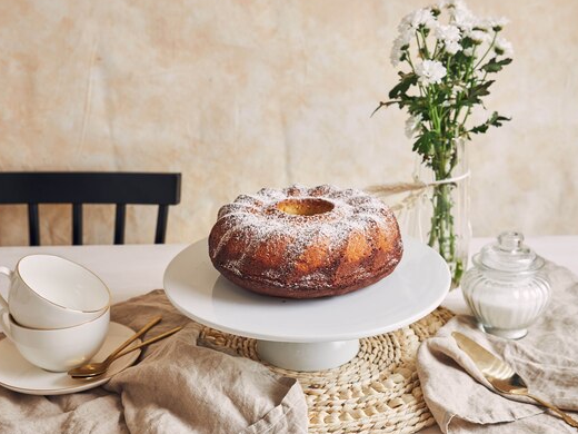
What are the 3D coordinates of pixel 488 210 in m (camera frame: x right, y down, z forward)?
(0.54, -0.02, 1.95)

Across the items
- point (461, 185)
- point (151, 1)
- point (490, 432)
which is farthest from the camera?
point (151, 1)

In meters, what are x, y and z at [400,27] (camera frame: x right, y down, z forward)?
(0.18, -0.31, 1.20)

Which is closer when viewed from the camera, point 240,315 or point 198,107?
point 240,315

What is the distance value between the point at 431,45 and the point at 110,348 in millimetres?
1127

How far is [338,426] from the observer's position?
0.91 meters

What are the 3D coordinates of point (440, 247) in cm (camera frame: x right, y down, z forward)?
(27, 5, 129)

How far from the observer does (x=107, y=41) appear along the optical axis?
1.72 metres

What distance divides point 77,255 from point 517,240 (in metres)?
0.89

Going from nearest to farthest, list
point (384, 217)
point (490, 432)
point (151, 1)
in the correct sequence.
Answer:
1. point (490, 432)
2. point (384, 217)
3. point (151, 1)

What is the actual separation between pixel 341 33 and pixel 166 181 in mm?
551

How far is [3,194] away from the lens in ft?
5.54

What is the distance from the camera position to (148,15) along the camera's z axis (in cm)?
171

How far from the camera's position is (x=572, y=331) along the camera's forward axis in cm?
116

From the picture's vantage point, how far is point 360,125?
1824 mm

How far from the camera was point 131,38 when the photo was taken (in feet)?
5.65

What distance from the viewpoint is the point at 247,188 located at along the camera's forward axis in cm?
186

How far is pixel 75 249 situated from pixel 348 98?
0.74 metres

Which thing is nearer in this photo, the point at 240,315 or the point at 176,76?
the point at 240,315

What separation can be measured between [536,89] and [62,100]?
1177 mm

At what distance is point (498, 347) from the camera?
1.09 m

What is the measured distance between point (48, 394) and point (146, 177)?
2.62ft
